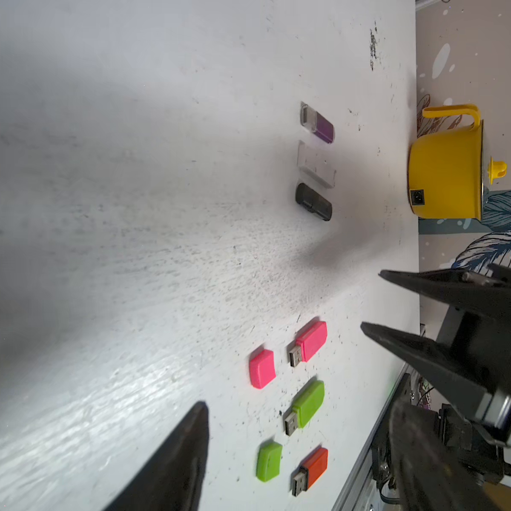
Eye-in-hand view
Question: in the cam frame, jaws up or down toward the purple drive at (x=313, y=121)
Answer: up

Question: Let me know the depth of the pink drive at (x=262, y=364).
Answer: about 19.1 cm

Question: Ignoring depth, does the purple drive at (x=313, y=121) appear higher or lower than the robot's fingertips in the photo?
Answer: higher

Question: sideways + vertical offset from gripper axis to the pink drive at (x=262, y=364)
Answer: left 2.4 cm; down 6.2 cm

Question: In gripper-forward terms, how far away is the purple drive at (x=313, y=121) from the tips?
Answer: about 20.3 cm

